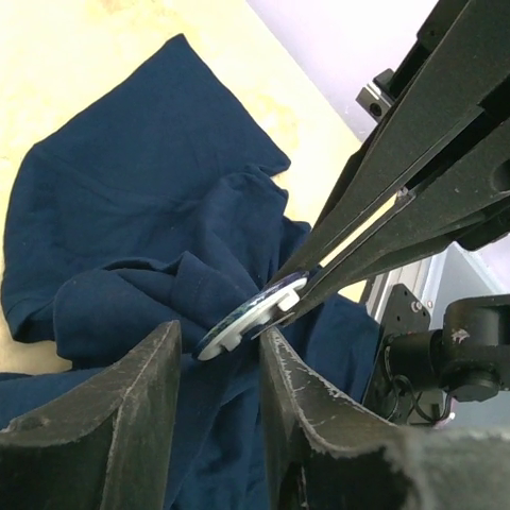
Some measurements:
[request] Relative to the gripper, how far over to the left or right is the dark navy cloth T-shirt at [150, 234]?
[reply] left: 2.6 inches
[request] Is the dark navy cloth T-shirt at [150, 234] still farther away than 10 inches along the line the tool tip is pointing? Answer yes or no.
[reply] no
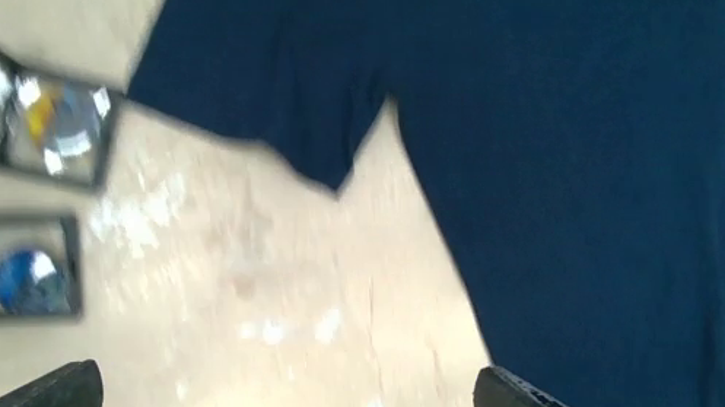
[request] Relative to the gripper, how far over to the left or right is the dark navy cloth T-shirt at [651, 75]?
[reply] right: 9.4 inches
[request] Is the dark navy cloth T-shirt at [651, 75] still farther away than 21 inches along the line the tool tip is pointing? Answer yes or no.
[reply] no
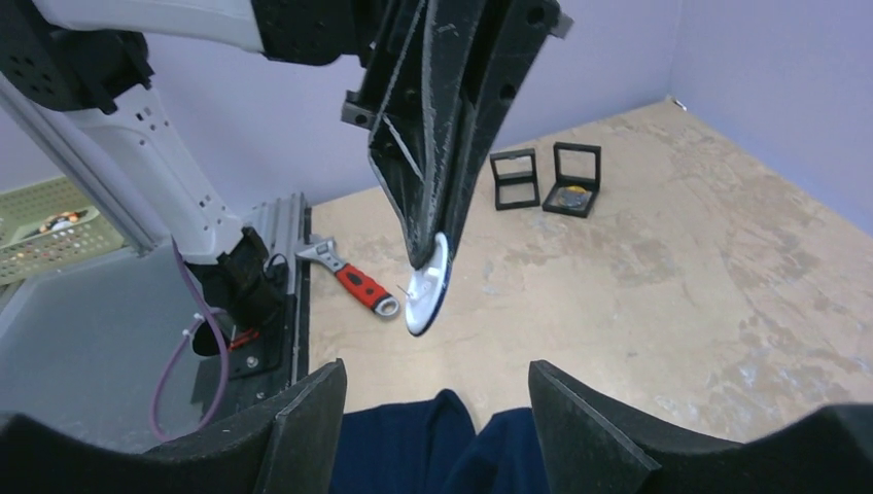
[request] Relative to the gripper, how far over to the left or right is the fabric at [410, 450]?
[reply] left: 1.2 inches
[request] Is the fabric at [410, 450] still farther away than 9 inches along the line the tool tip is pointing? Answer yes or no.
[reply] no
